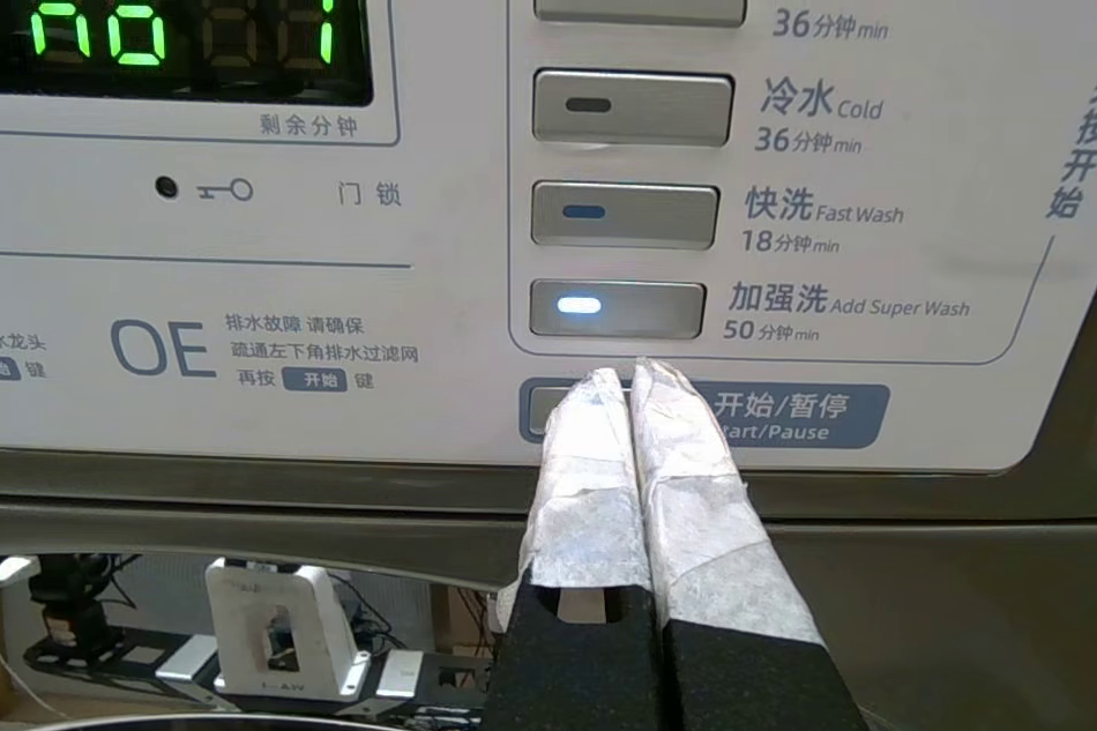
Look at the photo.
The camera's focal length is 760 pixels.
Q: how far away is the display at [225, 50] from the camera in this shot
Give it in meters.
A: 0.11 m from the camera.
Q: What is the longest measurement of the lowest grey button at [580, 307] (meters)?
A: Around 0.03 m long.
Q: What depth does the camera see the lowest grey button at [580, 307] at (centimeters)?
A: The lowest grey button at [580, 307] sits about 13 cm away.
